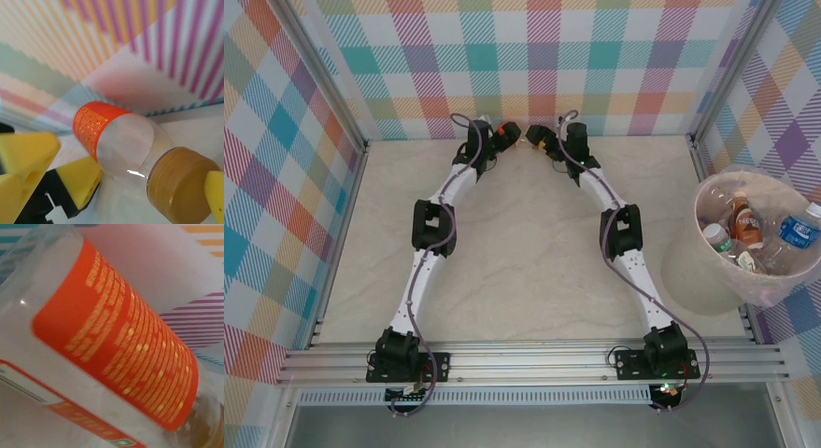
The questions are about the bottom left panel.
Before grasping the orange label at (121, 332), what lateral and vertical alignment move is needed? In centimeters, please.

left 0.4 cm / up 2.6 cm

